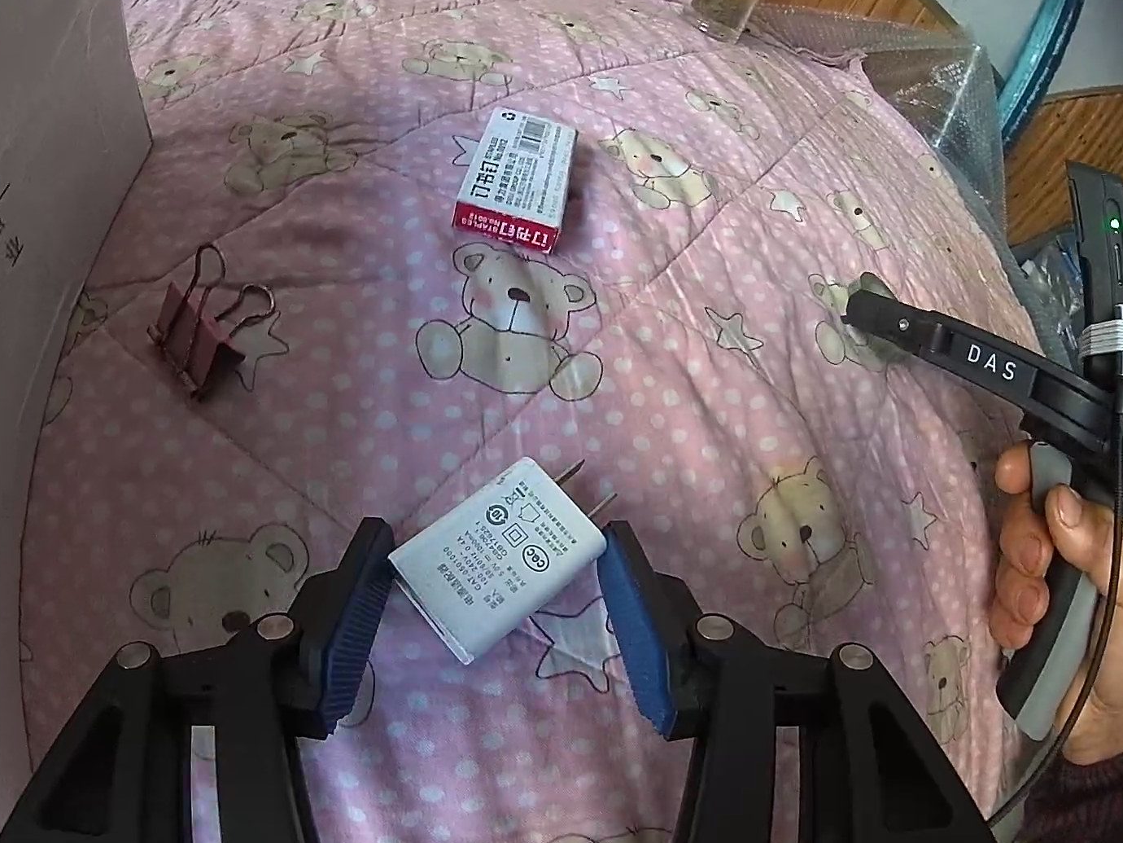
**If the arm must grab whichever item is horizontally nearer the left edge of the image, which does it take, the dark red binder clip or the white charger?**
The dark red binder clip.

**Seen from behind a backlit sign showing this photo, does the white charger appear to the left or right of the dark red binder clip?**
Left.

